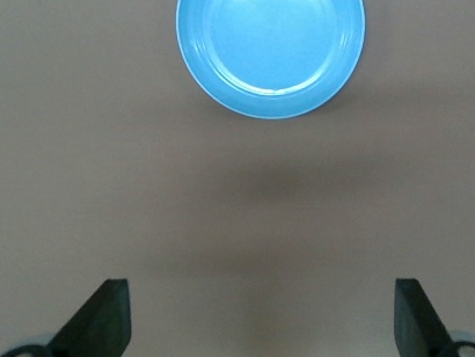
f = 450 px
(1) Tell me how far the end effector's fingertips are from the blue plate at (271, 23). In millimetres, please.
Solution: 360
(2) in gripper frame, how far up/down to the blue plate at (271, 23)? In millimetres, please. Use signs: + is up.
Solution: 136
